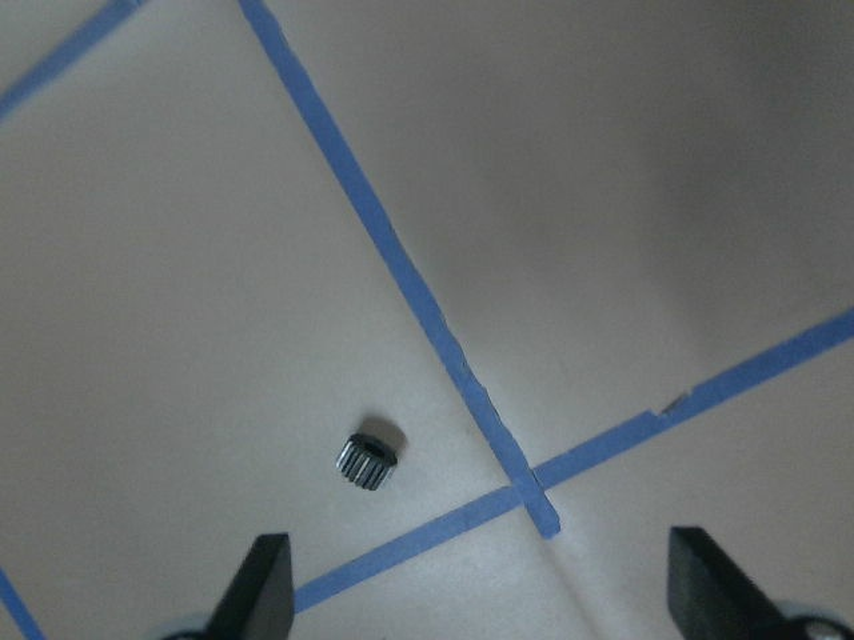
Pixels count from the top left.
For alignment with the small black toothed gear, is a left correction of the hand required? (Y/N)
Answer: Y.
Please report the distance between the lens and the small black toothed gear.
Answer: 9.7 inches.
